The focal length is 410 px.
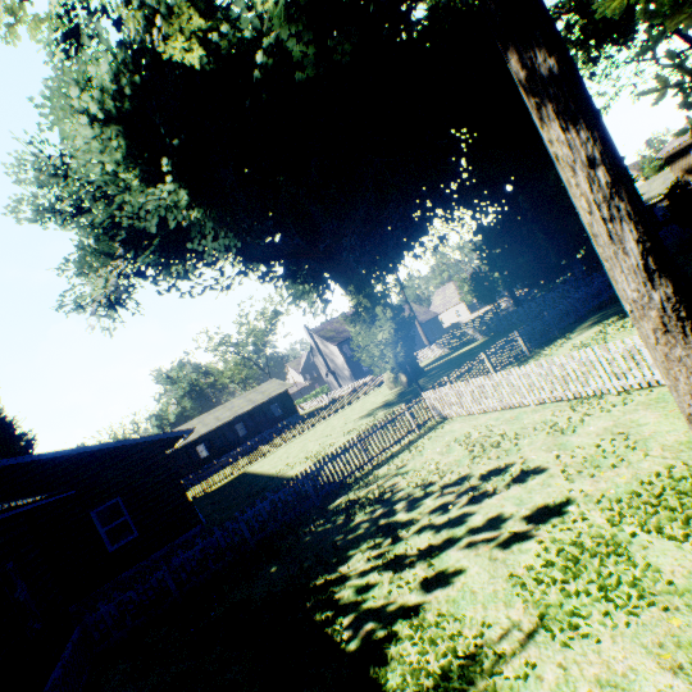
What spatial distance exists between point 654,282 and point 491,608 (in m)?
4.65

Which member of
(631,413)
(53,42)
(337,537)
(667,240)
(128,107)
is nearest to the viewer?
(631,413)

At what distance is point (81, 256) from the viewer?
101ft

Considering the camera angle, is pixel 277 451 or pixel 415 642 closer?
pixel 415 642

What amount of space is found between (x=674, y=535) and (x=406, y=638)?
3.78 meters

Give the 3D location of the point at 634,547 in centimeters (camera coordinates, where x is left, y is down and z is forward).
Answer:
(-375, 263, 551)

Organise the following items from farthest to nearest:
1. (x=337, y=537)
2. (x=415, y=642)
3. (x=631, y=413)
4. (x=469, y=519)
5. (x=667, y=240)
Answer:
(x=667, y=240)
(x=337, y=537)
(x=631, y=413)
(x=469, y=519)
(x=415, y=642)

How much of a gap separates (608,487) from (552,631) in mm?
3099

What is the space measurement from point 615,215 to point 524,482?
18.8ft

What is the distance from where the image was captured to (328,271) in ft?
112

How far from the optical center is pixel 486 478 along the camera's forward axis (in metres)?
9.47

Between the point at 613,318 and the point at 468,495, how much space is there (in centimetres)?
1359

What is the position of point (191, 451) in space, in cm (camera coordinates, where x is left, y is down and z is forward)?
(1792, 1220, 4658)

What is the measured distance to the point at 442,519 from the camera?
881 centimetres

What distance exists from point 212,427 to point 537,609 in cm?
4617

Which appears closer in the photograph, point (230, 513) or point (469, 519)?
point (469, 519)

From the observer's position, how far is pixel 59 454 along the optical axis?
14.0 metres

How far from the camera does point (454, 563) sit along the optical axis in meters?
7.13

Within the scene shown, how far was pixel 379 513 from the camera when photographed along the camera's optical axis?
35.6 ft

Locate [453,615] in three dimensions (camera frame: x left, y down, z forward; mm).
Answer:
(-1506, 3836, 5902)

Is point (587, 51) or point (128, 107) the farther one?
point (587, 51)

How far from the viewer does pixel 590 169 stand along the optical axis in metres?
4.81

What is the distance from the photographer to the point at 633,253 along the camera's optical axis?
4.80 metres
